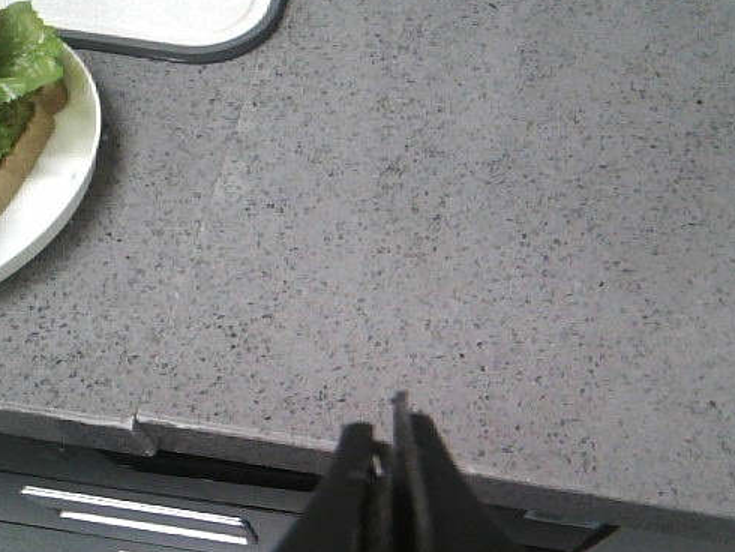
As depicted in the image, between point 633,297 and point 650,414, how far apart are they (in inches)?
2.14

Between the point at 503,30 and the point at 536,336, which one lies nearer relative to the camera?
the point at 536,336

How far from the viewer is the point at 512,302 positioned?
1.070ft

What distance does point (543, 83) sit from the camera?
1.295ft

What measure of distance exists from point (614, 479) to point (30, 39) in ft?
1.040

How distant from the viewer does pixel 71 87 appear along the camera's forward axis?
376 mm

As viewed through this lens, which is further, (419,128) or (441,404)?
(419,128)

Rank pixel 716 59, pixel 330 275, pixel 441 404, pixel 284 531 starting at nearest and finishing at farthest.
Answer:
1. pixel 441 404
2. pixel 330 275
3. pixel 716 59
4. pixel 284 531

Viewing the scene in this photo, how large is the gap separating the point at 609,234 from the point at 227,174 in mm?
185

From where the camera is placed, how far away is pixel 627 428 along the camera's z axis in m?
0.297

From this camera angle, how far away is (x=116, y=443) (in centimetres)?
31.5

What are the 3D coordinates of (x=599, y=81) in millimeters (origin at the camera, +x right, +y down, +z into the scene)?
(124, -104, 396)

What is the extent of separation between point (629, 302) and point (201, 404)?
18.9cm

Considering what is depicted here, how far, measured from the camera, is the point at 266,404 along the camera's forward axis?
0.301m

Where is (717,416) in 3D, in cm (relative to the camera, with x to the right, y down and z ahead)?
(14.2, 5.7, 29.9)

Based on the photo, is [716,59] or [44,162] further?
[716,59]

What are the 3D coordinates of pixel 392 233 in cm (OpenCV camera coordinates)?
(1.2, -2.0, 34.4)

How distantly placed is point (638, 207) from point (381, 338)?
142 millimetres

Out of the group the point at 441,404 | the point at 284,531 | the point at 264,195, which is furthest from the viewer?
the point at 284,531

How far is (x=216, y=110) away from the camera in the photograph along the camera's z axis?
1.254 ft

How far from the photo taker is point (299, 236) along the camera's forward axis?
1.124 feet

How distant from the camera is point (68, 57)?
1.224ft

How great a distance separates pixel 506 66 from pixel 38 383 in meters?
0.279
